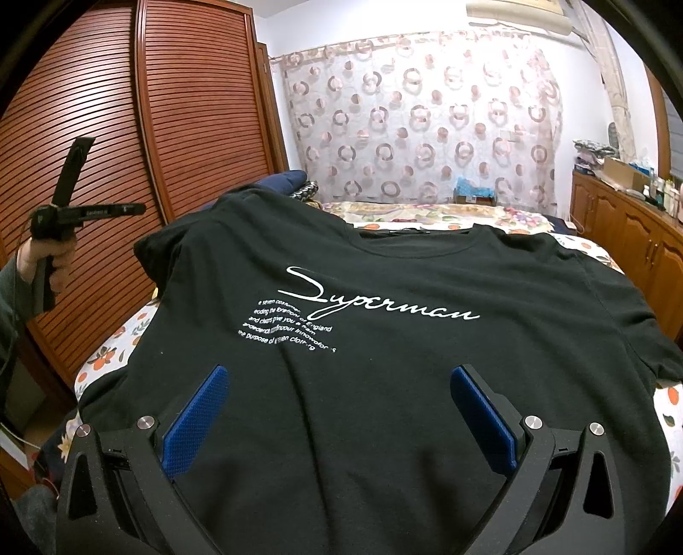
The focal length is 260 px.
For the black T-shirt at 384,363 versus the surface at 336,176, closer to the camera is the black T-shirt at 384,363.
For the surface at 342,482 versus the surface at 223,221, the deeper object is the surface at 223,221.
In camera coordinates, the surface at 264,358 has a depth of 9.2 inches.
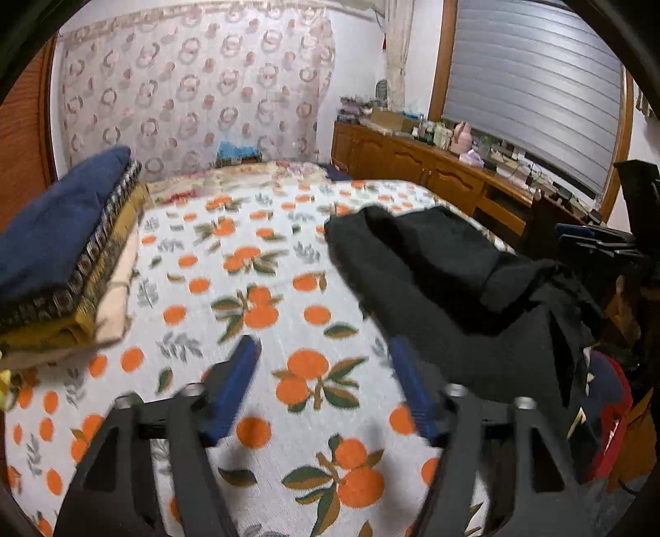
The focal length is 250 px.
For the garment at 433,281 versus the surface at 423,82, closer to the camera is the garment at 433,281.
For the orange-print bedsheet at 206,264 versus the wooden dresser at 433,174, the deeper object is the wooden dresser.
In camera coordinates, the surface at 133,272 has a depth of 8.6 inches.
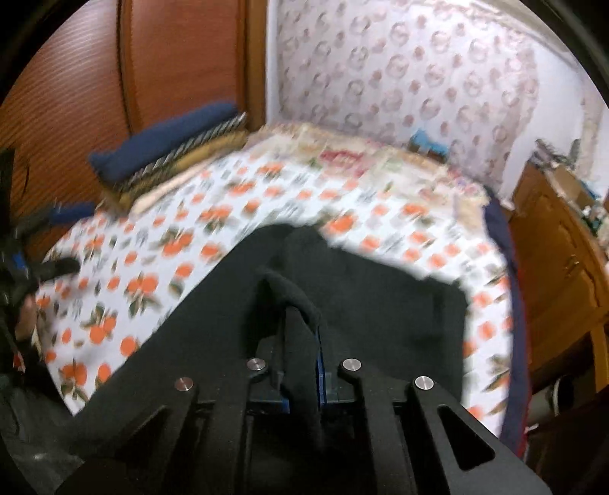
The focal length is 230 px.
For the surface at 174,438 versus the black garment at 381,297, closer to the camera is the surface at 174,438.
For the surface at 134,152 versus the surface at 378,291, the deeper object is the surface at 134,152.
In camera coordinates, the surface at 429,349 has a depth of 6.9 inches.
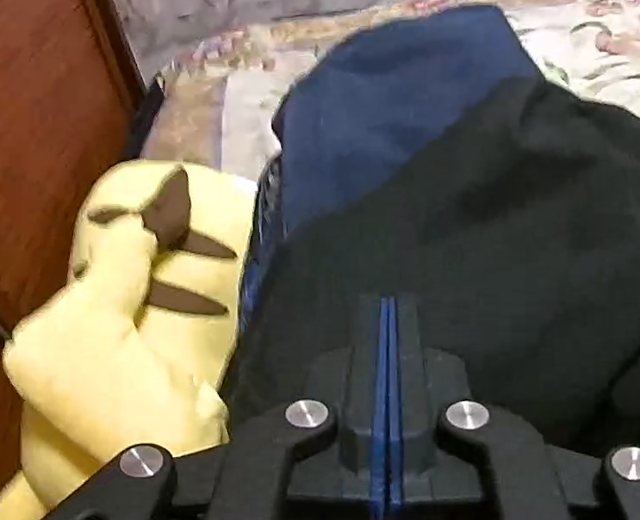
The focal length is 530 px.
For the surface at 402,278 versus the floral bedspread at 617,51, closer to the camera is the surface at 402,278.
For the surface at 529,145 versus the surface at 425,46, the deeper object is the surface at 425,46.
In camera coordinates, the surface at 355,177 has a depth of 9.6 inches.
